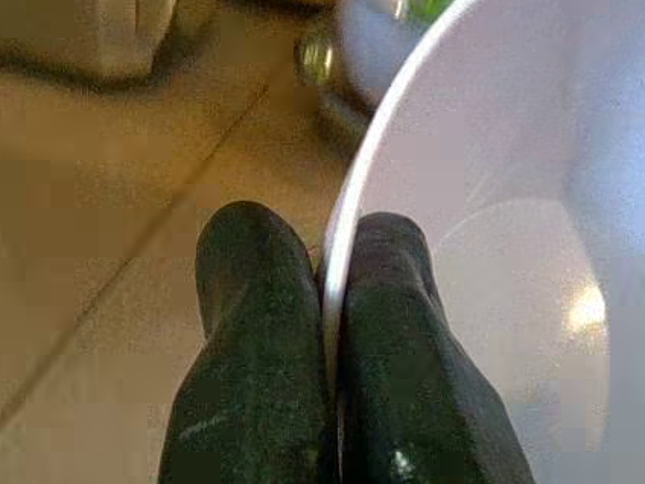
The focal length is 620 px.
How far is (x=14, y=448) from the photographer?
0.15 meters

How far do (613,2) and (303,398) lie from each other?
9.6 centimetres

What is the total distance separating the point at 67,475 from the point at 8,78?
0.20m

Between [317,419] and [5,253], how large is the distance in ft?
0.56

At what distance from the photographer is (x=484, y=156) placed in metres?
0.13

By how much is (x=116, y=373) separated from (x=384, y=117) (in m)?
0.12

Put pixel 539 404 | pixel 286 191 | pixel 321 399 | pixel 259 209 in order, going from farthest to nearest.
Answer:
1. pixel 286 191
2. pixel 539 404
3. pixel 259 209
4. pixel 321 399

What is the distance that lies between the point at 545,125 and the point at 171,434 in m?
0.10

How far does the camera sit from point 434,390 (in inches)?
2.43

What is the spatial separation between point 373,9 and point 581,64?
0.14 m

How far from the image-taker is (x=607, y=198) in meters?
0.14

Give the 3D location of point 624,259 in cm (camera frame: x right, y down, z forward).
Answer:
(6.9, 0.4, 14.7)

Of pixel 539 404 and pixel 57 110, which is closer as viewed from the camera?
pixel 539 404

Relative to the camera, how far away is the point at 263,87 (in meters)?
0.31

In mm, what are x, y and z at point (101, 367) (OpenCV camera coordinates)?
(-62, 35, 169)

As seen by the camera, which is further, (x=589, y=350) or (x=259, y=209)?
(x=589, y=350)

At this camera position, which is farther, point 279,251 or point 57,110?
point 57,110

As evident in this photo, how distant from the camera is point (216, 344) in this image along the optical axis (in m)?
0.07

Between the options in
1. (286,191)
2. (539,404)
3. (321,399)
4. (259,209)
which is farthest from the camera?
(286,191)

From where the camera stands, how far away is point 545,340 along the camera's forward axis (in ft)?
0.46

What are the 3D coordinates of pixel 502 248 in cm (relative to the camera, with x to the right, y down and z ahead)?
(3.9, 0.1, 13.7)

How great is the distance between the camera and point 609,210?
0.477 feet

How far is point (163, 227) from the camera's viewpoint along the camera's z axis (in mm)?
218
